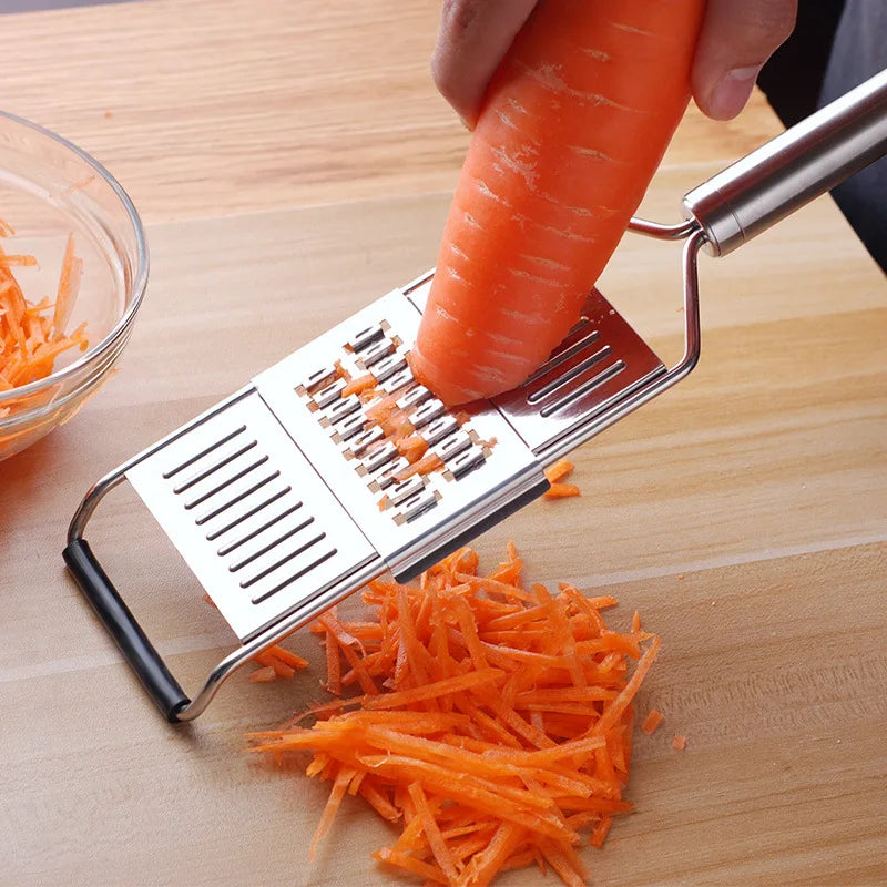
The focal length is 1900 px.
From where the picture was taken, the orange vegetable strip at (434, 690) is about 608 mm away.
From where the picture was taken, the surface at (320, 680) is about 626 mm away.
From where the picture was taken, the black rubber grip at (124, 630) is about 620 mm away.
